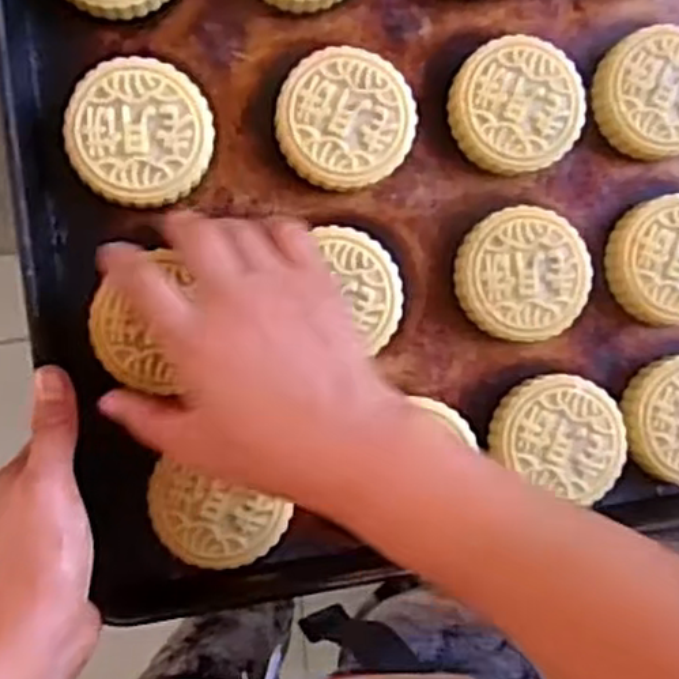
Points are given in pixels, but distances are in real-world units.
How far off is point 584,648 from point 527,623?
0.075ft

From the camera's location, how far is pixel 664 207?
1.637 ft

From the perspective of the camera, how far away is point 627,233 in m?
0.504

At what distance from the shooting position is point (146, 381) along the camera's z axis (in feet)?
1.499

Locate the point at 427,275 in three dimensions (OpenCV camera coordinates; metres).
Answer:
(0.049, -0.036, 0.508)

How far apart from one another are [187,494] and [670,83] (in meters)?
0.337

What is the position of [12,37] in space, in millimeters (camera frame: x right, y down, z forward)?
(-160, -149, 461)

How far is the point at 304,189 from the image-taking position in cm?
49.8

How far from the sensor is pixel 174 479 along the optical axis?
0.462 meters

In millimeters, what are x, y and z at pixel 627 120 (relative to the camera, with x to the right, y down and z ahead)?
(159, -121, 498)

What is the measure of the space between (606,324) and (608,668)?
0.230 metres

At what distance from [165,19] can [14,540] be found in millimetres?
272

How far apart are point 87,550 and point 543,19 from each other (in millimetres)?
368

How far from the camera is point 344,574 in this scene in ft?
1.583

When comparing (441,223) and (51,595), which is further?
(441,223)

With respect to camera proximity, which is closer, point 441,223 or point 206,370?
point 206,370

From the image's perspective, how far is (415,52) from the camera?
50.4 centimetres

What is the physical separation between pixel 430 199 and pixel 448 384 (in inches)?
4.04

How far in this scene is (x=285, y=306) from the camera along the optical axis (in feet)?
1.305

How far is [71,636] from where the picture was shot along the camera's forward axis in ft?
1.330
